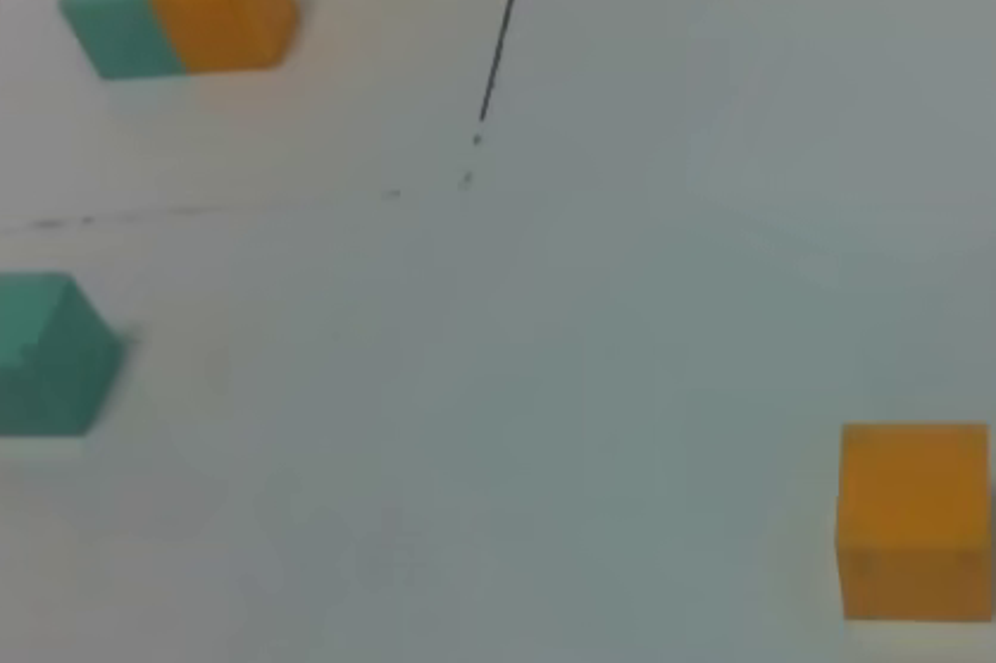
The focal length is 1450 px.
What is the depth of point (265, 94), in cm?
59.5
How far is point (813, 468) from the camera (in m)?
0.436
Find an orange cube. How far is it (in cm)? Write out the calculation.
Position in the image: (918, 516)
Endpoints: (916, 425), (916, 621)
Apparent size = 621 − 425 = 196 px
Physical size ≈ 5.3 cm
Depth = focal length × physical size ÷ apparent size = 1450 × 5.3 ÷ 196 = 39.2 cm
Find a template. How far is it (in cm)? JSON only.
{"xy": [175, 8], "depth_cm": 58.6}
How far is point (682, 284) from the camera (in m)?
0.493
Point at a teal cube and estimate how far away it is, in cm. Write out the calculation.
Position in the image: (20, 354)
Endpoints: (25, 273), (25, 435)
Apparent size = 435 − 273 = 162 px
Physical size ≈ 5.4 cm
Depth = focal length × physical size ÷ apparent size = 1450 × 5.4 ÷ 162 = 48.3 cm
